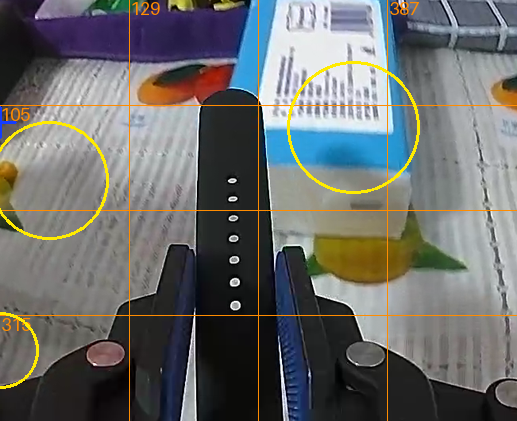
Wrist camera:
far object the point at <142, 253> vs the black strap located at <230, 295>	the point at <142, 253>
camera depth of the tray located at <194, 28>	33 cm
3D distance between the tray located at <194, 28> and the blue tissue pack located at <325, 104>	16 cm
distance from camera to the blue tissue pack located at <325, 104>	23 cm
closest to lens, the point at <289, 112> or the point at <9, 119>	the point at <289, 112>
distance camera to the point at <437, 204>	26 cm
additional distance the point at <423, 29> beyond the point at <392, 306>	9 cm
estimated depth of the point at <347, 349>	8 cm
